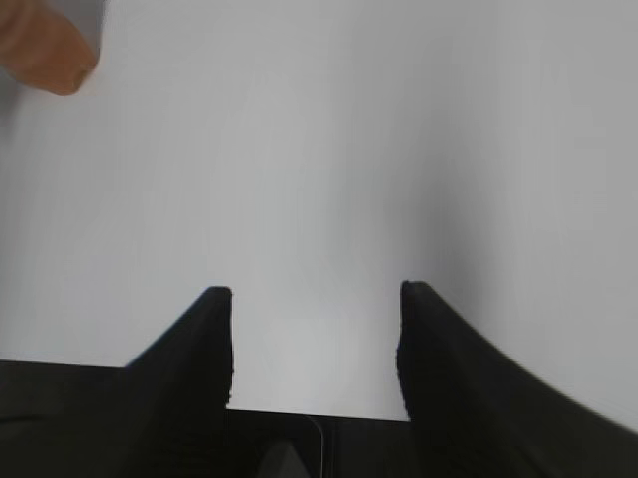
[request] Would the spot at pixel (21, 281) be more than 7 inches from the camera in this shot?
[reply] yes
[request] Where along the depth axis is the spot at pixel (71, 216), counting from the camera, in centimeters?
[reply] approximately 38.1 centimeters
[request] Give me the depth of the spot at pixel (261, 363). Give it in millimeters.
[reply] approximately 362 millimeters
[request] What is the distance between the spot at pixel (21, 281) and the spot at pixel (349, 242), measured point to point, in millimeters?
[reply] approximately 253 millimeters
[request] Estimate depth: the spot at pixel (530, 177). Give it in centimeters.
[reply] approximately 36.5 centimeters
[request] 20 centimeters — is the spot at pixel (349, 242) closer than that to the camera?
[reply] no
